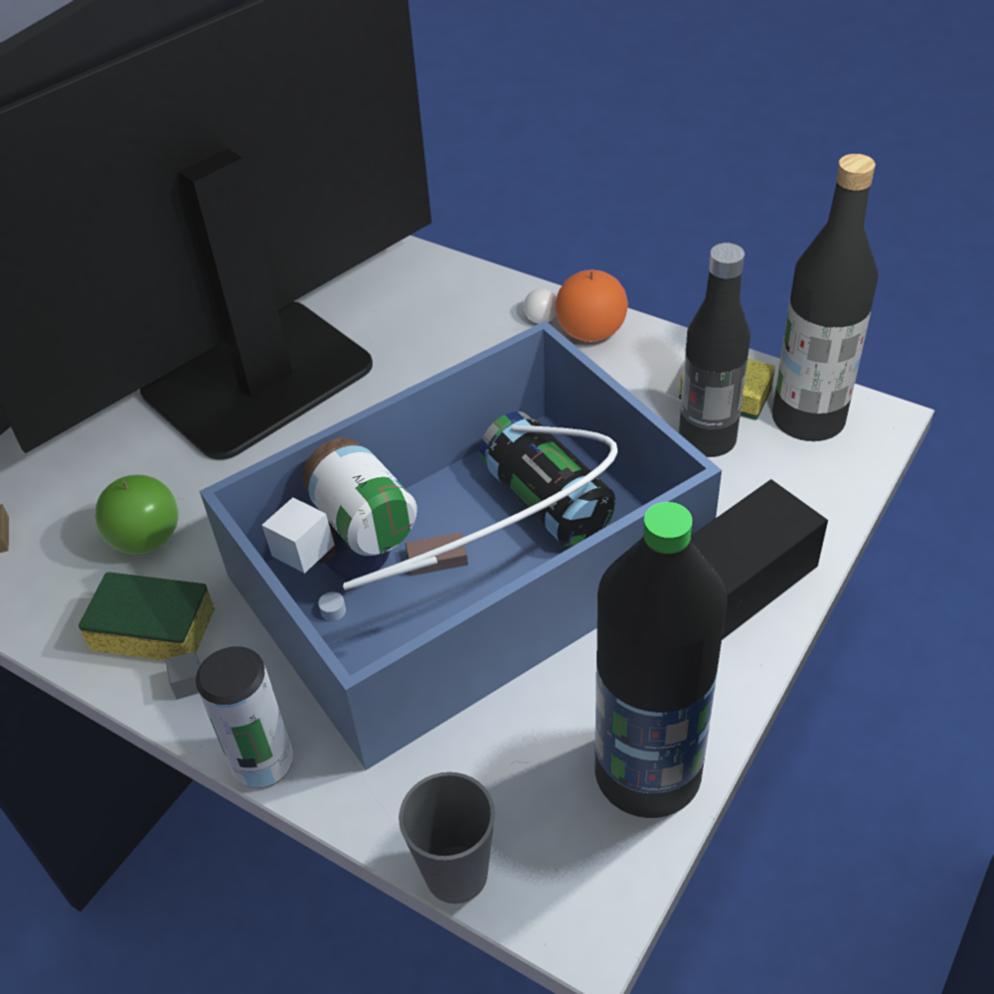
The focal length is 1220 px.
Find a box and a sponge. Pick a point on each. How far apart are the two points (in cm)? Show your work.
Box: pixel (761, 549), depth: about 106.9 cm
Sponge: pixel (146, 616), depth: about 109.0 cm
Difference across the image: about 54.9 cm
Depth difference = 109.0 - 106.9 = 2.1 cm
Straight-line distance = sqrt(difference across the image^2 + depth difference^2) = sqrt(54.9^2 + 2.1^2) = 54.9 cm
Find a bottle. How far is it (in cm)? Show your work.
Pixel: (656, 667)
Edges: (596, 658), (718, 661)
Apparent span = sqrt((718 - 596)^2 + (661 - 658)^2) = 122 px
Actual span: about 8.5 cm
Distance = focal length * actual span / apparent span = 1220 * 8.5 / 122 = 85.0 cm
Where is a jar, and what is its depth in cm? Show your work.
Pixel: (359, 496)
Edges: (316, 450), (400, 542)
Apparent span = sqrt((400 - 316)^2 + (542 - 450)^2) = 125 px
Actual span: about 11.2 cm
Distance = focal length * actual span / apparent span = 1220 * 11.2 / 125 = 109.3 cm
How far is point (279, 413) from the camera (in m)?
1.303
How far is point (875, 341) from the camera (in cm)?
253.8
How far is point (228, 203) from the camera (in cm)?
116.3
